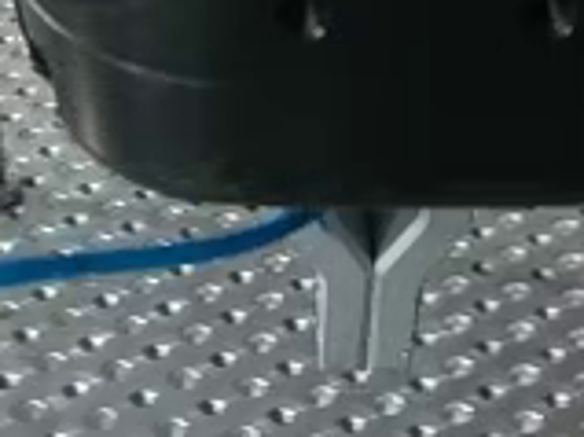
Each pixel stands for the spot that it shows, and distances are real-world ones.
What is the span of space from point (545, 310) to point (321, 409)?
0.091m

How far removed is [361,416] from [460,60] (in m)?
0.245

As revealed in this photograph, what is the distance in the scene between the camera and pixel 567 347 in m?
0.350

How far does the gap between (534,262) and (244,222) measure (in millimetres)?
101

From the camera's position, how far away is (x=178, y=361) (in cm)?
33.0

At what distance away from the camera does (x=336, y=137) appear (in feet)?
0.292

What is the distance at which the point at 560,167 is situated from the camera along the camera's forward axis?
0.302ft

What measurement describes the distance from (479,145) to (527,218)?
0.322 metres

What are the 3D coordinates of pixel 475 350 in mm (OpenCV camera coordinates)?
(57, 41, 345)

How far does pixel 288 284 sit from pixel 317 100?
0.280 metres

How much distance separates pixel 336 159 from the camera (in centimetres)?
9.0

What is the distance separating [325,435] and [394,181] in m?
0.228

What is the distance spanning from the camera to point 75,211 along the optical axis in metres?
0.388

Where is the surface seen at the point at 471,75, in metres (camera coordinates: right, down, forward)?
(0.014, -0.011, 0.085)

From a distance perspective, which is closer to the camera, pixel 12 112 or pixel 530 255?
pixel 530 255

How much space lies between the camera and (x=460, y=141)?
0.089m

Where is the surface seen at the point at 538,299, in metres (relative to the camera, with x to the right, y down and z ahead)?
(0.081, 0.027, 0.368)

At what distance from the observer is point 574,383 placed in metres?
0.336

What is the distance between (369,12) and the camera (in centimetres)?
8.0
